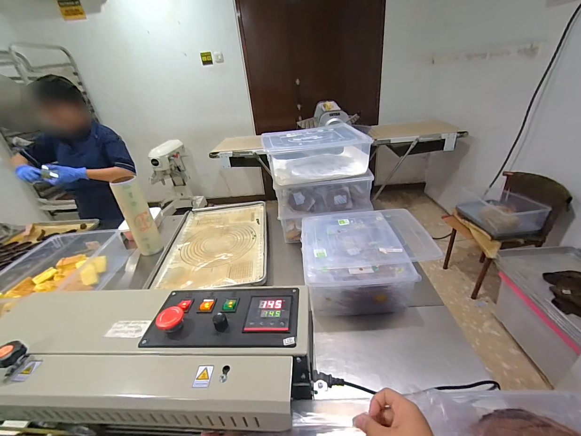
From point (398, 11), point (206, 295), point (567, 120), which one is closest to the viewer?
point (206, 295)

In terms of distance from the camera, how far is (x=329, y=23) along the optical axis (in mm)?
2163

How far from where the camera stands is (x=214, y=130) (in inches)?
107.09

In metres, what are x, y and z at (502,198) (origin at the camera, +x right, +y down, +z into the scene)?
(1.300, -0.123, 1.613)

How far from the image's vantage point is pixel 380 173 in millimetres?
2723

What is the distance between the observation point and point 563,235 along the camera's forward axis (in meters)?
1.381

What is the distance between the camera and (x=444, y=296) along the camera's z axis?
1.651m

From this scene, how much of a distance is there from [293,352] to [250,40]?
268.7 centimetres

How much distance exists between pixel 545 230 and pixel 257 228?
1.504m

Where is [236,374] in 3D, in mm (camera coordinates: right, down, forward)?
(-70, 203, 341)

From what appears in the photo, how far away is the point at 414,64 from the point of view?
85.12 inches

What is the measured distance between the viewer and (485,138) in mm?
1828

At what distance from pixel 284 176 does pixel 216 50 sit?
215.2cm

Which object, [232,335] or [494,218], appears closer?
[232,335]

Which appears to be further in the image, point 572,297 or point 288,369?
point 572,297

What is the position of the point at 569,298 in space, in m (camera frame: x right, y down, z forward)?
(1.182, 0.339, 1.111)

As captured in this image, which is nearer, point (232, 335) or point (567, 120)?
point (232, 335)

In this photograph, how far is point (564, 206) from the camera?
1.256 meters

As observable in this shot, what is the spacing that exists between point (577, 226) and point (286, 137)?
59.16 inches

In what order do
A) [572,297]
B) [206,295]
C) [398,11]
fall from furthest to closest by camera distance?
[398,11] > [572,297] > [206,295]

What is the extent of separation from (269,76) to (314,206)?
200.6cm

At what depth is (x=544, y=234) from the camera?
1388mm

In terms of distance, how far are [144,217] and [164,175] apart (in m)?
1.674
